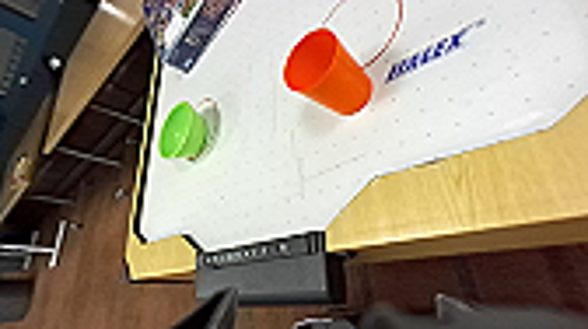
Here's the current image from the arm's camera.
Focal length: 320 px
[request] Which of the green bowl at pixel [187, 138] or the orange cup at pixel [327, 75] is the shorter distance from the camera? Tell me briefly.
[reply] The orange cup is closest.
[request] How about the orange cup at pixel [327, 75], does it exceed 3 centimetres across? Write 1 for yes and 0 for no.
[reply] 1
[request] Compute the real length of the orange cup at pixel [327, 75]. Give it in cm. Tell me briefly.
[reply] 9.5 centimetres or so.
